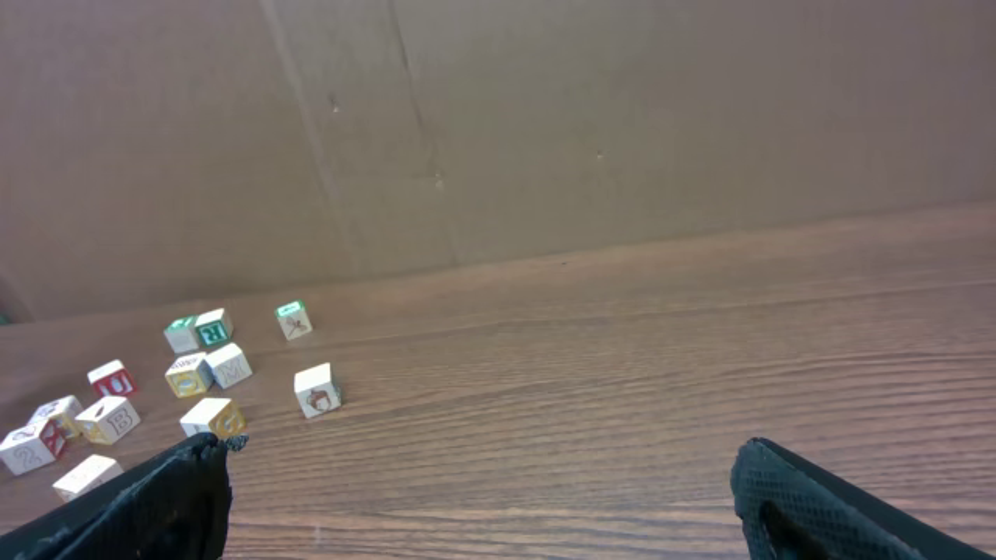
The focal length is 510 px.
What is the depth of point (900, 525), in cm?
6.5
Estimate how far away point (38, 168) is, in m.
0.697
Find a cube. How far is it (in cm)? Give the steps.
Location: (319, 395)
Edge pixels: (309, 368), (325, 411)
Apparent size = sqrt((325 - 309)^2 + (411 - 368)^2) = 46 px
Real size ≈ 3.8 cm
Distance from the camera = focal length * real size / apparent size = 510 * 3.8 / 46 = 42.1 cm
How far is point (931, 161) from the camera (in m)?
0.524
